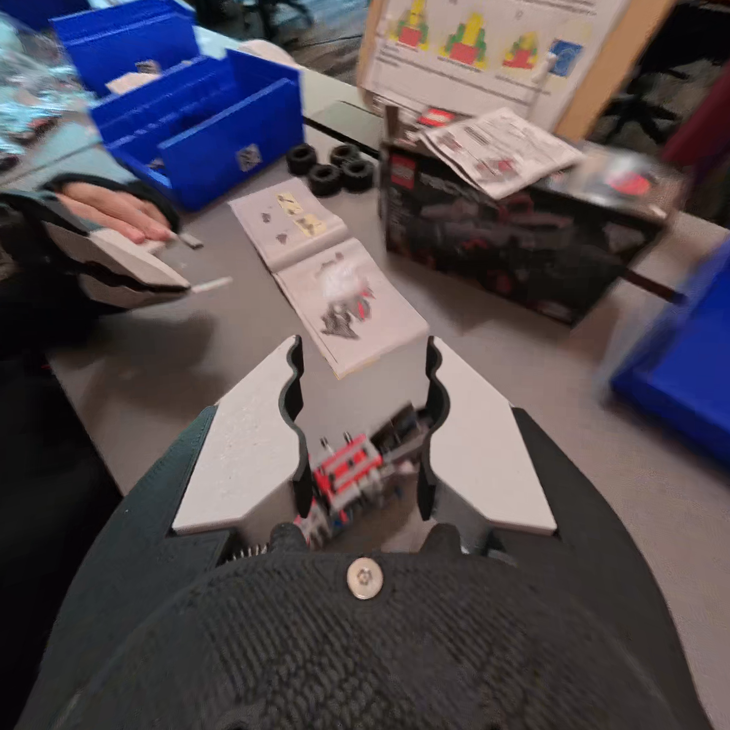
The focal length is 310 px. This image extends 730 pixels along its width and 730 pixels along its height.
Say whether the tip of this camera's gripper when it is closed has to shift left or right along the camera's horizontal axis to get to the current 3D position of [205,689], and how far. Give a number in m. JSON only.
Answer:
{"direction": "left", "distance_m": 0.020}

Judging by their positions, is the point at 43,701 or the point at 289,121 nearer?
the point at 43,701

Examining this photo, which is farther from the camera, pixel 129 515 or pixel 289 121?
pixel 289 121

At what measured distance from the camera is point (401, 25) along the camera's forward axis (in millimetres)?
391

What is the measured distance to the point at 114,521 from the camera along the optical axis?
0.061 meters

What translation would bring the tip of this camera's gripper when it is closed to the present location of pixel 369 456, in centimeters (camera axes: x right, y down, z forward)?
(0.3, 7.9, 6.2)

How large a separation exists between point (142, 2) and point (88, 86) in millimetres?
290

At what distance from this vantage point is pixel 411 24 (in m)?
0.383

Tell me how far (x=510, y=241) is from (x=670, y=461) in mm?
259

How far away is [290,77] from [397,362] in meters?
0.543

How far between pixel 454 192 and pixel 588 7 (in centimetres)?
19.4

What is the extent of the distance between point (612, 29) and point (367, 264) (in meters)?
0.311

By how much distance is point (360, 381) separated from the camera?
345mm

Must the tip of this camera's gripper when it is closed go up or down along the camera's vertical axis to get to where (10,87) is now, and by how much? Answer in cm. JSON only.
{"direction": "up", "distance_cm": 66.4}

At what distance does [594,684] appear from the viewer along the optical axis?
0.040 m

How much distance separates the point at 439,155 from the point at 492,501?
33.4 centimetres

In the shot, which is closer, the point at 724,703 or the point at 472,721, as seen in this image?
the point at 472,721

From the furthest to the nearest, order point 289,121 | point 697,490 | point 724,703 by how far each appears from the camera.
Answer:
point 289,121 → point 697,490 → point 724,703

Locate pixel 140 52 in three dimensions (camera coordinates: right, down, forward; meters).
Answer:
(-0.510, -0.710, 0.696)

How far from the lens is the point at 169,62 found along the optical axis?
73.8 cm

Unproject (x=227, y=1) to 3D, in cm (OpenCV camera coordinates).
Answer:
(-144.4, -382.1, 321.8)

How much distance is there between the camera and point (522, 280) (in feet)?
1.141

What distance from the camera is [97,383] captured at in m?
0.363

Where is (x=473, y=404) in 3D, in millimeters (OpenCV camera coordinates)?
(32, 12, 91)

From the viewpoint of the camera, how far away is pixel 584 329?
14.17 inches

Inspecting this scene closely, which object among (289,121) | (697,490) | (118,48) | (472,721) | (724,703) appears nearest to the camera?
(472,721)

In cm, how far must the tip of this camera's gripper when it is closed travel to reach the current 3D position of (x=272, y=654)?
12.4
